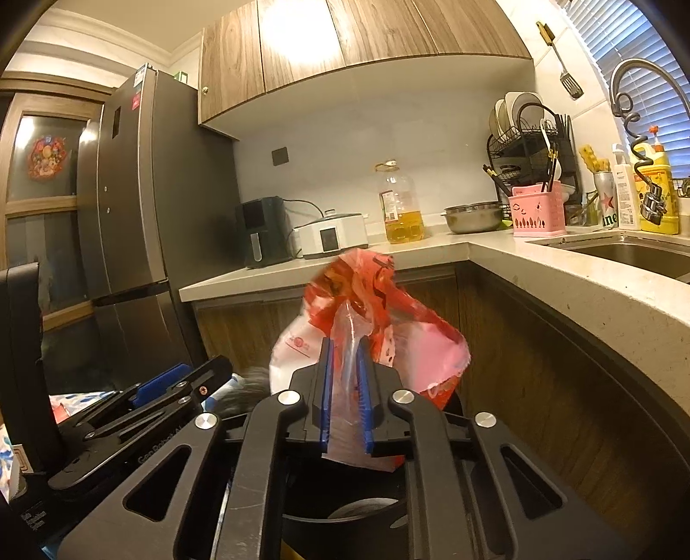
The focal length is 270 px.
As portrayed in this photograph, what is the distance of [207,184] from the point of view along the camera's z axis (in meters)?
1.067

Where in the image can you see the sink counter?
(573, 275)

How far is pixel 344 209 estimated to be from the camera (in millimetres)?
1249

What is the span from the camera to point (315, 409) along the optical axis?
0.269 ft

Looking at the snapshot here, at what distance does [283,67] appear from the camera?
2.697 feet

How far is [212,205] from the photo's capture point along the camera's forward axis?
1109mm

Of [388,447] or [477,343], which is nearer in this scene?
[388,447]

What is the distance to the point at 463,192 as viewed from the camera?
44.31 inches

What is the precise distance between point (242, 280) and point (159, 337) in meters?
0.416

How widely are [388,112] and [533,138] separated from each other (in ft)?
2.320

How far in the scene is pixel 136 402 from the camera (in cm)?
12.3

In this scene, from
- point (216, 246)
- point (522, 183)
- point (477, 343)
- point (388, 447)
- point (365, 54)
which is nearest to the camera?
point (388, 447)

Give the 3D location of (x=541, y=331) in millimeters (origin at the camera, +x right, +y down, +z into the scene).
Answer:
(295, 74, 313)

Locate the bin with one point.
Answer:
(357,512)

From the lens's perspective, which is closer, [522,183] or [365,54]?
[365,54]

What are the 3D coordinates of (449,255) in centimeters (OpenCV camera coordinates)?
(27.4, -6.8, 65.0)

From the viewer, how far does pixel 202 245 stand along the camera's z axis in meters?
1.023

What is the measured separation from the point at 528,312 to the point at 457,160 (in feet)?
3.296

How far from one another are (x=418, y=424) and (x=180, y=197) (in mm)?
1140

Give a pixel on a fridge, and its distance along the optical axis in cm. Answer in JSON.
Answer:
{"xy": [129, 215], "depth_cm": 71.8}
